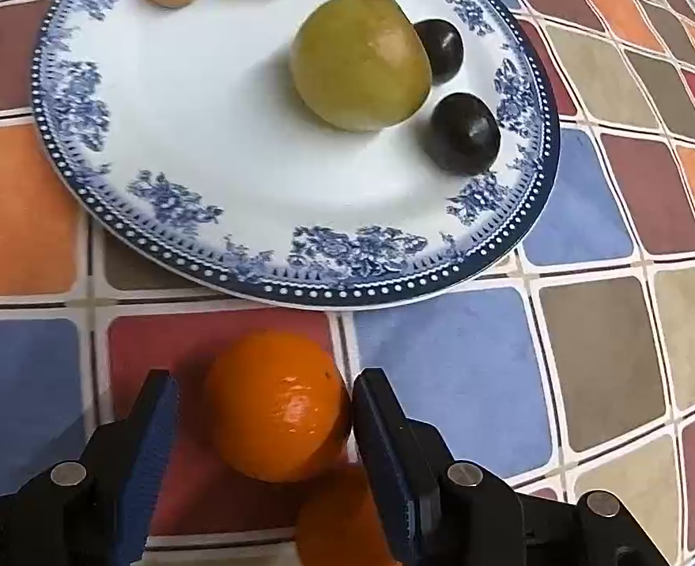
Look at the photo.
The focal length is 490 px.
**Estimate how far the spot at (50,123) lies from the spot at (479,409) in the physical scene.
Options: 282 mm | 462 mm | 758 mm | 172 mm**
172 mm

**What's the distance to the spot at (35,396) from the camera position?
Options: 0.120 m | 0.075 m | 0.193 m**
0.120 m

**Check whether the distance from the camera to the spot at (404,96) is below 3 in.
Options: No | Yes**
No

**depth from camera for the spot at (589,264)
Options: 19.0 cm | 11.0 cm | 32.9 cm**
19.0 cm

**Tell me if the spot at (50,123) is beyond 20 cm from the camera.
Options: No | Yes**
No

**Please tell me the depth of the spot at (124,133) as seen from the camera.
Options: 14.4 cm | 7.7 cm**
14.4 cm

